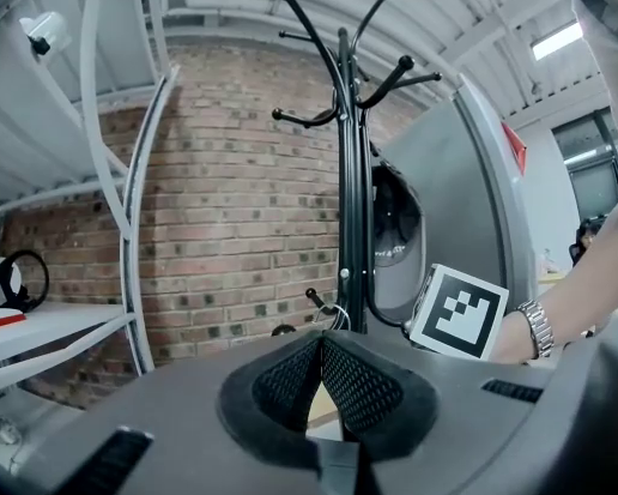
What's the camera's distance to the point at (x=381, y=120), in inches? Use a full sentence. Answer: The z-distance from the camera to the point at (x=381, y=120) is 39.0 in.
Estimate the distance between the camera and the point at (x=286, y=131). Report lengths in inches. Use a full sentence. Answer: From the viewpoint of this photo, the point at (x=286, y=131) is 29.1 in away.
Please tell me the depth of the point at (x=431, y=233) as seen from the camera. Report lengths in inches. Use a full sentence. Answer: The camera sees the point at (x=431, y=233) at a depth of 16.2 in.
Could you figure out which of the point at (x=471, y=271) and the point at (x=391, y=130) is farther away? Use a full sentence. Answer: Ranking the point at (x=471, y=271) and the point at (x=391, y=130) by depth, the farther comes out as the point at (x=391, y=130).
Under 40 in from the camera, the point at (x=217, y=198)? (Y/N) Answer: Y
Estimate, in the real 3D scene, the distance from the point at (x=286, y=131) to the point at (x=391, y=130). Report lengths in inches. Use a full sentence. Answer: Going straight from the point at (x=286, y=131) to the point at (x=391, y=130) covers 29.6 in.
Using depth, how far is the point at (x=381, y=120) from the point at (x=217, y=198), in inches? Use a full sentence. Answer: The point at (x=381, y=120) and the point at (x=217, y=198) are 43.7 in apart.
